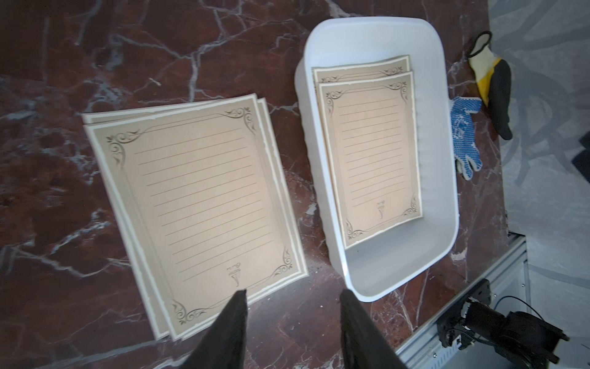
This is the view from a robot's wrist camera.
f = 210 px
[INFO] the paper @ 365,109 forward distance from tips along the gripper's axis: 30.6cm
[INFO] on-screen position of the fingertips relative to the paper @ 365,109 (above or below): below
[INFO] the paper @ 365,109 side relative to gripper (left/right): right
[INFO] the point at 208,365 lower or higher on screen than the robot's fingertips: lower
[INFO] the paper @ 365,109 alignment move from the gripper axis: 12.4cm right, 3.4cm up
